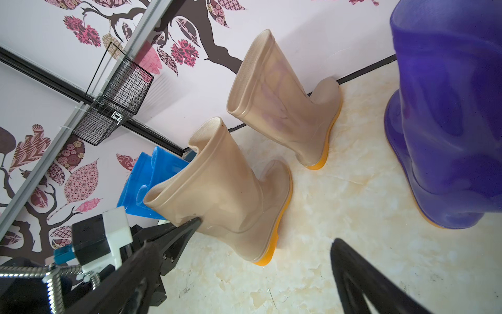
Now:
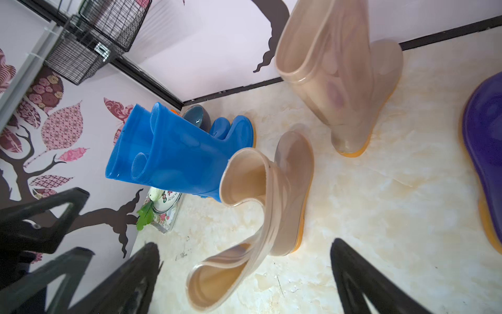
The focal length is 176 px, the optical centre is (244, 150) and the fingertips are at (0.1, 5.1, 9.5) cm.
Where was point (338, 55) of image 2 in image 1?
[271, 95]
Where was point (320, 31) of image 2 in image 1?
[248, 83]
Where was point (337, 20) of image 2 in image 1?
[264, 75]
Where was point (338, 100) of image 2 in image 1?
[277, 124]
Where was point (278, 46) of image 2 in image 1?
[230, 95]
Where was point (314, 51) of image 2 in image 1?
[246, 94]
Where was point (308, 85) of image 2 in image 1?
[248, 116]
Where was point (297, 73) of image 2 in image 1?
[238, 110]
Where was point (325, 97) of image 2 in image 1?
[265, 123]
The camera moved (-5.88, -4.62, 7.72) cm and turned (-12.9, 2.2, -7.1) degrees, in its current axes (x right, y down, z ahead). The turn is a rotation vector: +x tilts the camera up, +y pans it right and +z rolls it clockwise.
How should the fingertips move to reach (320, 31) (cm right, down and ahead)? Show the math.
Match in image 1: (248, 83)
Lens distortion: small
Without the rotation = (248, 83) rotated by (12.9, -2.2, 7.1) degrees = (253, 33)
Parallax in x = 253 − 320 = -67 px
Pixels from centre = 253 − 244 = 9 px
Depth = (focal length × move right − pixels from centre × move ahead) ÷ parallax = (176 × (-5.88) − 9 × 7.72) ÷ (-67) = (-1034.88 − 69.48) ÷ (-67) = -1104.36 ÷ (-67) = 16.5 cm
Right of the camera ≈ 7.1 cm
Down from the camera ≈ -10.5 cm
From the fingertips = (right, down, depth) − fingertips = (7.1, -10.5, 16.5) − (0.1, 5.1, 9.5) = (7.0, -15.6, 7.0) cm
Would closing now pinch that exact spot? no
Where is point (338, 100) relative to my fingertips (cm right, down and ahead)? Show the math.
Match in image 1: (277, 124)
Lens distortion: small
Without the rotation = (277, 124) rotated by (12.9, -2.2, 7.1) degrees = (277, 86)
Parallax in x = 277 − 338 = -61 px
Pixels from centre = 277 − 244 = 33 px
Depth = (focal length × move right − pixels from centre × move ahead) ÷ parallax = (176 × (-5.88) − 33 × 7.72) ÷ (-61) = (-1034.88 − 254.76) ÷ (-61) = -1289.64 ÷ (-61) = 21.1 cm
Right of the camera ≈ 11.3 cm
Down from the camera ≈ -5.6 cm
From the fingertips = (right, down, depth) − fingertips = (11.3, -5.6, 21.1) − (0.1, 5.1, 9.5) = (11.2, -10.7, 11.6) cm
Would closing now pinch that exact spot? no
